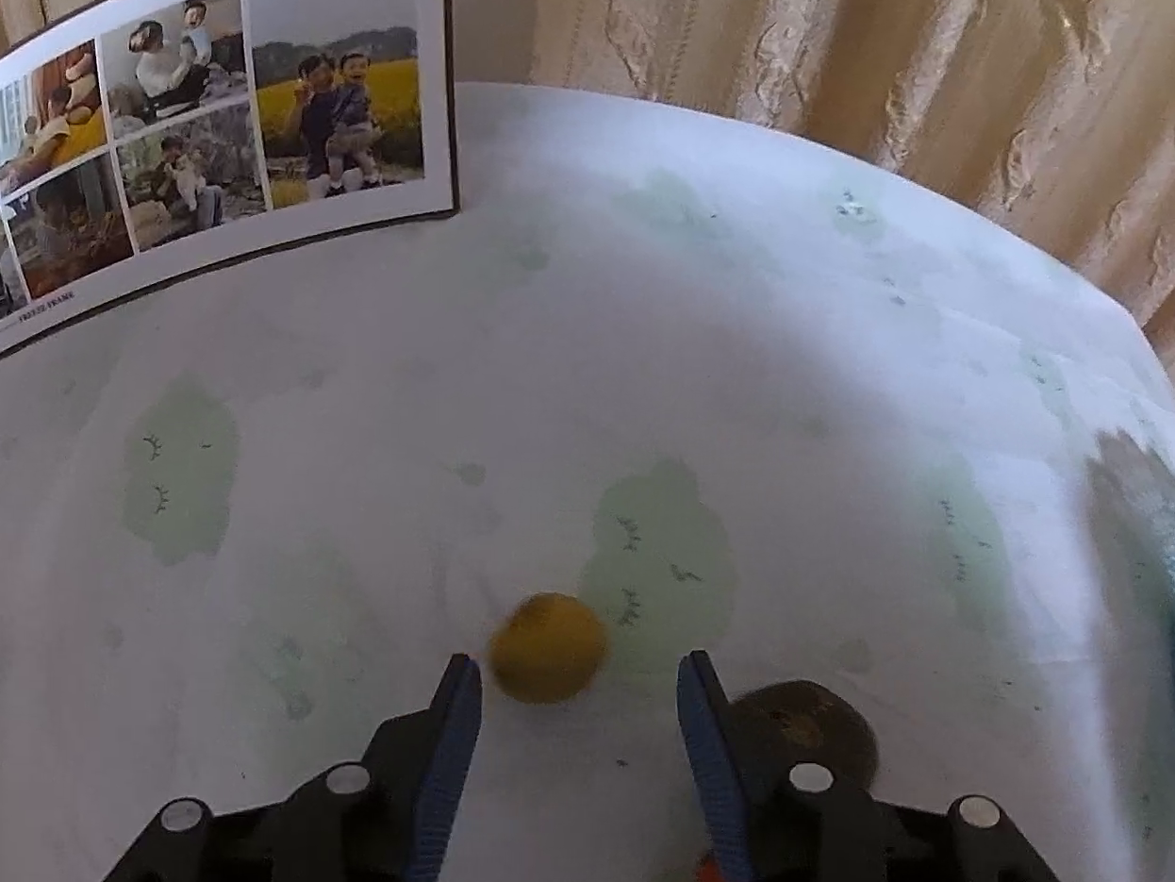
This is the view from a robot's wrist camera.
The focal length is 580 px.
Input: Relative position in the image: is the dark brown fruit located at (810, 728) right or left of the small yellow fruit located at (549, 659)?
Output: right
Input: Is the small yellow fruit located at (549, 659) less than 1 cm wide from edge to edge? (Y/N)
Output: N
